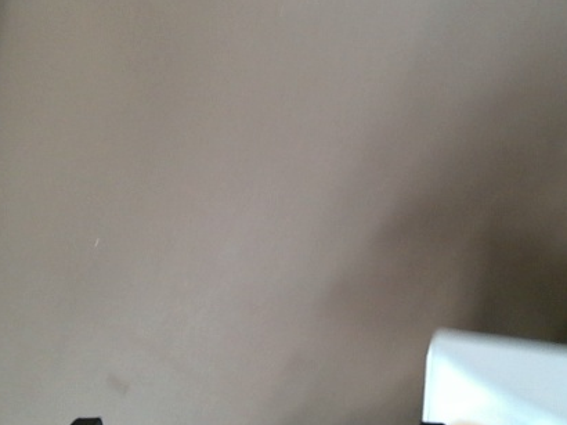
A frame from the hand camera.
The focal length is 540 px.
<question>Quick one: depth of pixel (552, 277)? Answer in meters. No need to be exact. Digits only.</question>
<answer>0.46</answer>
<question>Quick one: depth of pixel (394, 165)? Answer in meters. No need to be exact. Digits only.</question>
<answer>0.46</answer>
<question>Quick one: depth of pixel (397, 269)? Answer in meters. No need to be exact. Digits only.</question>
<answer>0.50</answer>
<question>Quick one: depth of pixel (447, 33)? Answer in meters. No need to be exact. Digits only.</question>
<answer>0.40</answer>
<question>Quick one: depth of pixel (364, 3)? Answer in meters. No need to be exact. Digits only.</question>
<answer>0.41</answer>
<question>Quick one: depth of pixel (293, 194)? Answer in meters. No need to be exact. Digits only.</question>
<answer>0.50</answer>
